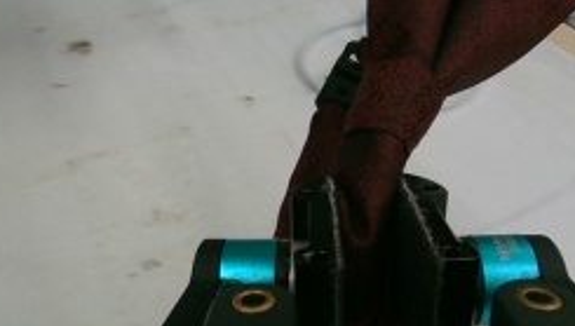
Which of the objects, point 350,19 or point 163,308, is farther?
point 350,19

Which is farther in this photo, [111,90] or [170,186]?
[111,90]

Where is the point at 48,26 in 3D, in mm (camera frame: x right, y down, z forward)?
(-201, -114, 447)

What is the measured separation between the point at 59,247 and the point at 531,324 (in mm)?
246

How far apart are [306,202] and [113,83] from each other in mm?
318

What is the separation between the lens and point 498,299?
0.066 m

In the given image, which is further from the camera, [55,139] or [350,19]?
[350,19]

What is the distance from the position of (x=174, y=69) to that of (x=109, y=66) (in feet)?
0.165

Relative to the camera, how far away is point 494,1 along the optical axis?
9.2cm

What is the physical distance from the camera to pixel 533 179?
28.4 centimetres

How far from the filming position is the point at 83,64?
0.396 meters

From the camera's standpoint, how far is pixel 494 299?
68mm

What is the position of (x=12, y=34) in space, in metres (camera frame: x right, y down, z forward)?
(-0.226, -0.106, 0.439)

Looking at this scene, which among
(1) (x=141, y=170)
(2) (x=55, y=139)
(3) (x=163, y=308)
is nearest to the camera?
(3) (x=163, y=308)

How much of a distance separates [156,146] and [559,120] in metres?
0.258

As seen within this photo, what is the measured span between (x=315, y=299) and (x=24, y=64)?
0.393m

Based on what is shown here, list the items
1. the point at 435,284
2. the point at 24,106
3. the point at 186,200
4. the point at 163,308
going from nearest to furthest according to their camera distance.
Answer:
the point at 435,284
the point at 163,308
the point at 186,200
the point at 24,106

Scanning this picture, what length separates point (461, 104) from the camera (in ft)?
1.126

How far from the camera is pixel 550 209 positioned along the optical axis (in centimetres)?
26.5

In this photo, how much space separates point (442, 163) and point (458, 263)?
23.6 centimetres

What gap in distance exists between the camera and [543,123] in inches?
12.76

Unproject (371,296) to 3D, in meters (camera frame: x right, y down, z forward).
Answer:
(0.015, 0.024, 0.089)

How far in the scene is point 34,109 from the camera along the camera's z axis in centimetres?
35.3
